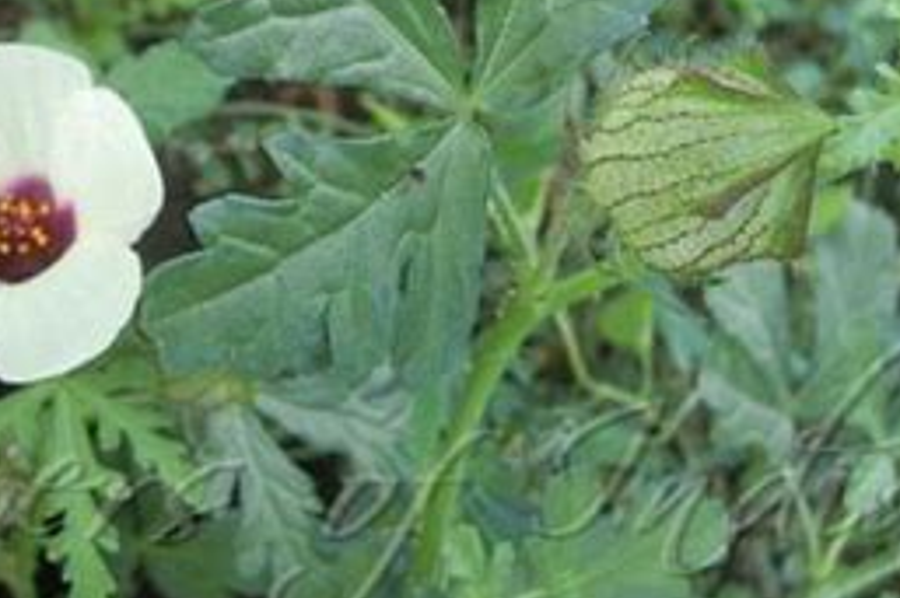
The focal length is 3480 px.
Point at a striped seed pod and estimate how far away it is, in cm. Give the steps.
Position in the image: (705, 166)
Edges: (583, 159), (814, 176)
Span in pixels = √((814 - 583)² + (176 - 159)²) = 232 px
Actual span ≈ 2.5 cm
Distance from the camera = focal length · actual span / span in pixels = 3480 · 2.5 / 232 = 37.5 cm
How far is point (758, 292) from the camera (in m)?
0.49
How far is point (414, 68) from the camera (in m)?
0.39
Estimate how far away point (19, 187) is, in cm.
41.0
